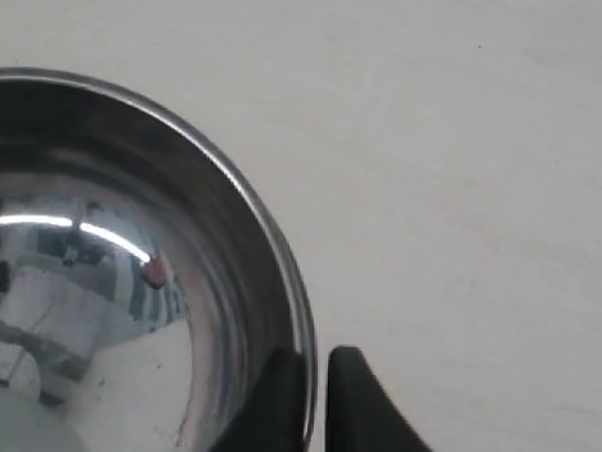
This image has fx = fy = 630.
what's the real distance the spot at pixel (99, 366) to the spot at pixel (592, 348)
Roughly 15.1 centimetres.
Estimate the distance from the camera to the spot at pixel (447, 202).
About 21.9 centimetres from the camera.
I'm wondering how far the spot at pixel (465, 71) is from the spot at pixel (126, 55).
That's roughly 12.7 centimetres.
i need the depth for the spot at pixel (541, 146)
The camera is 22.3 centimetres from the spot at pixel (541, 146).
